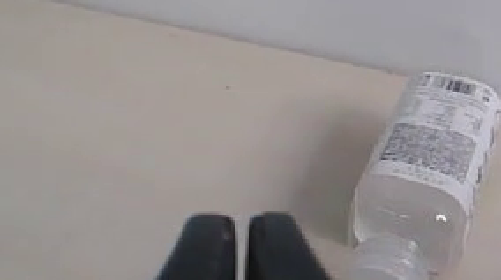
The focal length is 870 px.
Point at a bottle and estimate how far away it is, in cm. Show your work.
Location: (413, 194)
Endpoints: (359, 182), (471, 213)
Size in the image = √((471 - 359)² + (213 - 182)²) = 116 px
True size ≈ 6.1 cm
Depth = focal length · true size / size in the image = 870 · 6.1 / 116 = 45.8 cm
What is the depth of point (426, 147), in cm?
49.0
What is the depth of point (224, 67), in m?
0.68
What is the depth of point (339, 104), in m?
0.64
